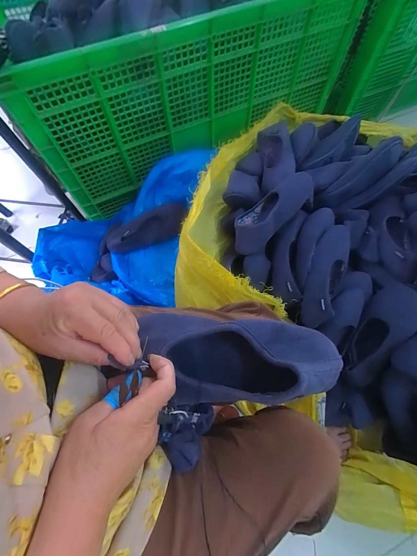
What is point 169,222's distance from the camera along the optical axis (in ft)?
2.58

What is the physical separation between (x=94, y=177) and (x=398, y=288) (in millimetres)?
908

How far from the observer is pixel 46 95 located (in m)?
0.56

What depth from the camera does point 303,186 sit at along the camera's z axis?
60.8 cm

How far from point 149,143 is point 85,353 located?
2.404 ft

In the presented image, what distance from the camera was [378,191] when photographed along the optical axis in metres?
0.67

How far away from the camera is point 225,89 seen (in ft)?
2.44

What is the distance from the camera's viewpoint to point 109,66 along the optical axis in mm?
567

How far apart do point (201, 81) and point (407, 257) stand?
727 mm

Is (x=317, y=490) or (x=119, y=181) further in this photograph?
(x=119, y=181)

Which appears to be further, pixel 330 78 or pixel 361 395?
pixel 330 78

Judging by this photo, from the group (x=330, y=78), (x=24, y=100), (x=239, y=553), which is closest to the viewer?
(x=239, y=553)

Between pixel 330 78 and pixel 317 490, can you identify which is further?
pixel 330 78

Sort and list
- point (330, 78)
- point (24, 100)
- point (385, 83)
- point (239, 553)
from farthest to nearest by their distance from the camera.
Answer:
point (385, 83) → point (330, 78) → point (24, 100) → point (239, 553)

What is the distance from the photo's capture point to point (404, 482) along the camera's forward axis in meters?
0.53

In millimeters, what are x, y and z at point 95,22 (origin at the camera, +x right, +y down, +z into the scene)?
(-304, -686, 663)

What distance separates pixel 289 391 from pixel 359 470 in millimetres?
607

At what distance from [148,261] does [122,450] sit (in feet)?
1.98

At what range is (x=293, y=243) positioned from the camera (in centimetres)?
62.8

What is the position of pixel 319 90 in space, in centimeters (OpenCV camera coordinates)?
(40.8, -68.9, 90.5)

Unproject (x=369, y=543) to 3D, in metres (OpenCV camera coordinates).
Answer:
(0.382, 0.629, 0.584)

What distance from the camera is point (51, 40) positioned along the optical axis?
2.078ft

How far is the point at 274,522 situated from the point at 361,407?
0.50 m
